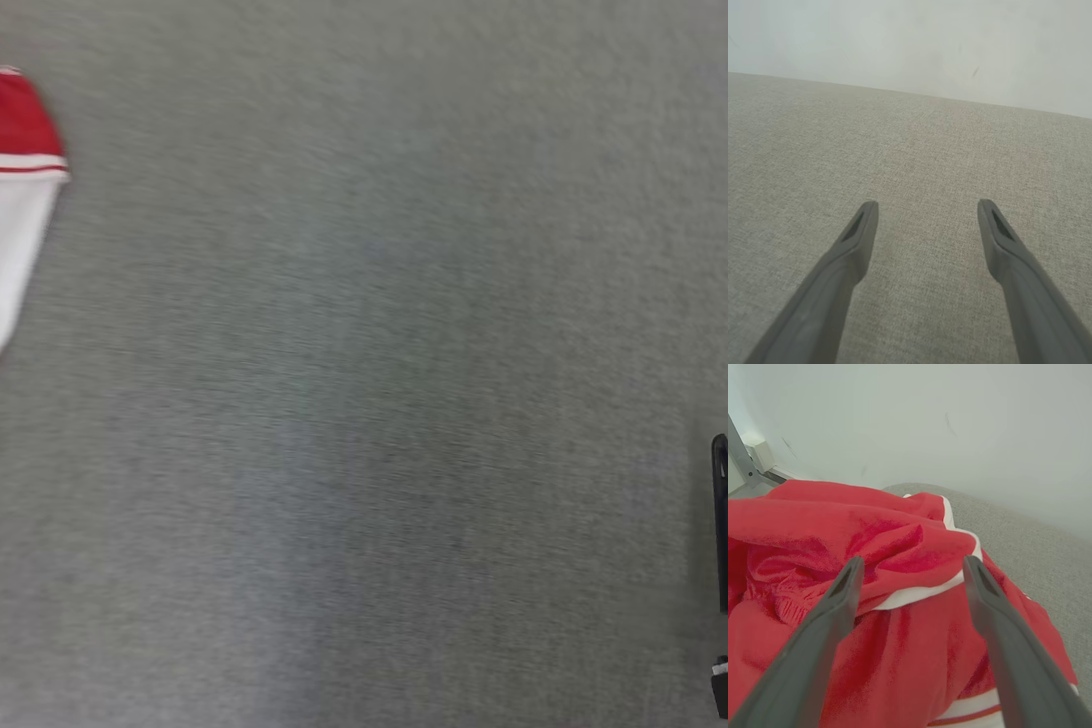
what is distance of pixel (932, 337) to the camera
Measure in mm. Write numbers in words. Answer: one hundred three millimetres
distance from camera to pixel (958, 36)? Measure in mm. Write numbers in words. Answer: four hundred seventy-two millimetres
Compare the depth of pixel (941, 104) and pixel (764, 299). Which is farther? Answer: pixel (941, 104)
how far is pixel (1028, 305) from pixel (747, 248) in real life
Measure in mm. Write numbers in words. Answer: one hundred forty-five millimetres
Are the camera and pixel (926, 318) separated by more than 60 millimetres? Answer: yes
If I'm looking through this camera, how far away is pixel (1028, 305)? Measure in mm. Write numbers in words. Answer: sixty-two millimetres
